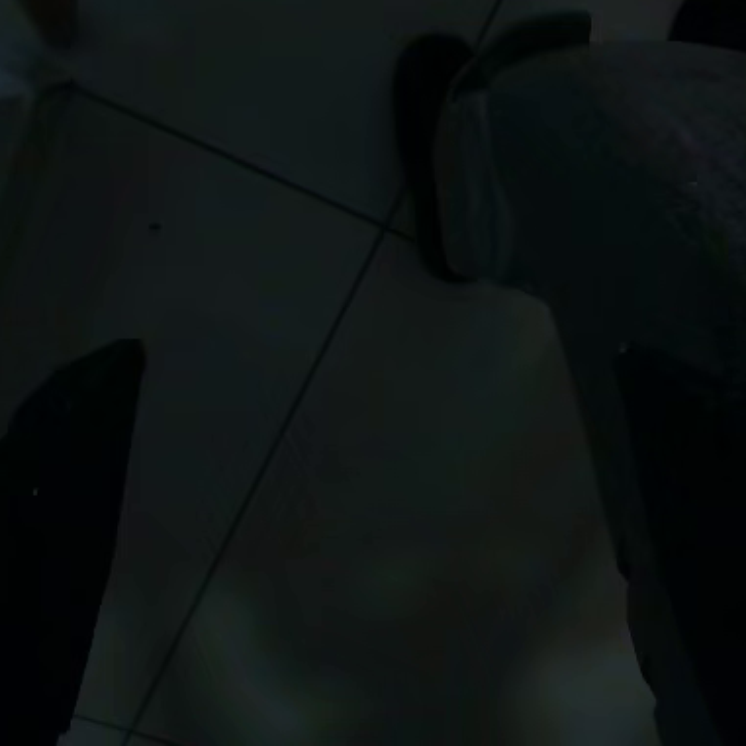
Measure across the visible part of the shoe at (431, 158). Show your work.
Actual span ≈ 17.3 cm
Edges: (430, 270), (434, 35)
Apparent span = sqrt((434 - 430)^2 + (270 - 35)^2) = 235 px
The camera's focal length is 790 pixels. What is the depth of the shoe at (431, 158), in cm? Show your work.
Distance = focal length * actual span / apparent span = 790 * 17.3 / 235 = 58.2 cm
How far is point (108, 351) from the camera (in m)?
0.104
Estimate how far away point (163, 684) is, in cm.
70.6
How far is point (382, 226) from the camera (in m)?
0.600
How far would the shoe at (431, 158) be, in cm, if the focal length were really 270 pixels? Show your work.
Distance = focal length * actual span / apparent span = 270 * 17.3 / 235 = 19.9 cm
